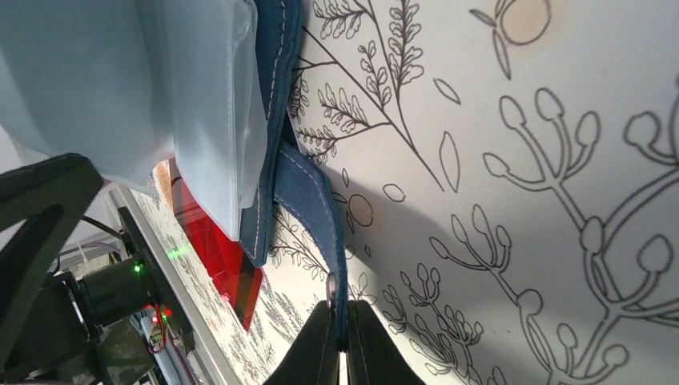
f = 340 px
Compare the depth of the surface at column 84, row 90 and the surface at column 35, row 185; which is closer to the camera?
The surface at column 35, row 185
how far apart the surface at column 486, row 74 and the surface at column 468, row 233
Roughly 3.0 cm
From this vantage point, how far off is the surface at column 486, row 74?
Roughly 5.5 cm
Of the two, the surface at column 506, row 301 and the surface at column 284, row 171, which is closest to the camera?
The surface at column 506, row 301
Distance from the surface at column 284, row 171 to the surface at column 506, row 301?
Roughly 7.1 cm
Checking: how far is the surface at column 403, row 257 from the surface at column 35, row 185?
Roughly 9.9 cm
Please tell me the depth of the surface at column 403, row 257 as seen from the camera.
Roughly 8.4 cm
